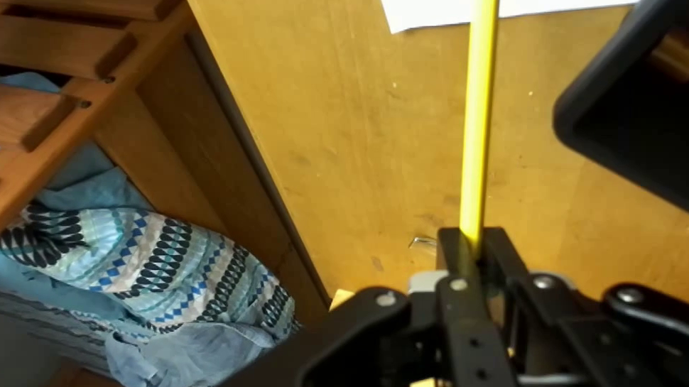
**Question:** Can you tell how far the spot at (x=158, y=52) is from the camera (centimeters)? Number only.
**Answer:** 122.2

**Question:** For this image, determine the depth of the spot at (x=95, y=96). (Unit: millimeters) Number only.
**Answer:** 1122

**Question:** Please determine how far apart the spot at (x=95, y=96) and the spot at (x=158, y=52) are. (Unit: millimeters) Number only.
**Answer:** 182

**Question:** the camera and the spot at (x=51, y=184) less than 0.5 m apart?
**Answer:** No

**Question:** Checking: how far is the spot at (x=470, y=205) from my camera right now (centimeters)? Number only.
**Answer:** 15.5

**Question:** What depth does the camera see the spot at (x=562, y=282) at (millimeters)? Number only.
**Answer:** 127

